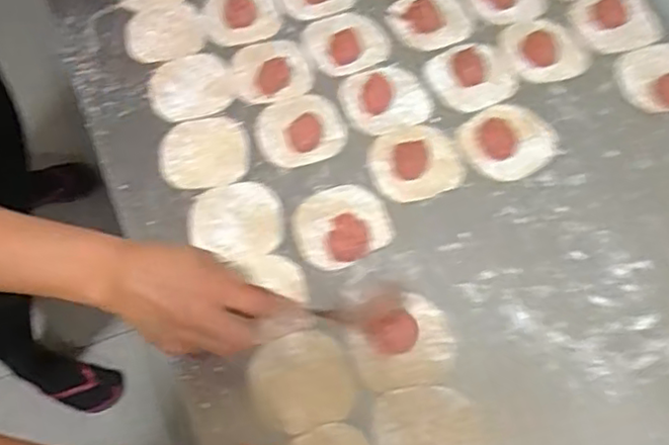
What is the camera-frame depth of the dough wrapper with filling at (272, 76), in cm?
67.2
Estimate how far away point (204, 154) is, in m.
0.636
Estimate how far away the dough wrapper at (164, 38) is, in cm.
70.8
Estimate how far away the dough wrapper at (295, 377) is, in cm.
53.8
